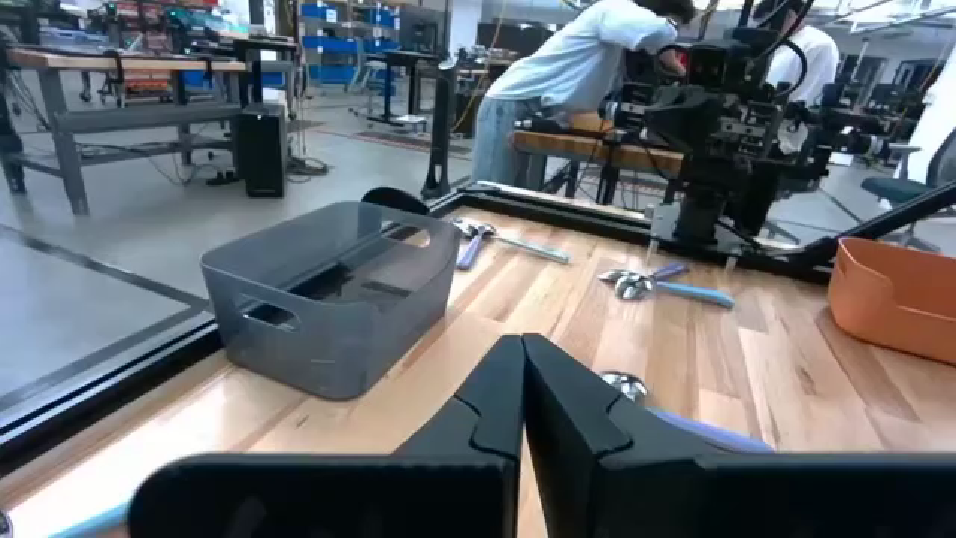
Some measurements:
What are the coordinates, in cm, of the light blue handle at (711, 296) in a camera-centered frame with axes x right, y down, z forward?
[26.8, 2.7, 56.2]
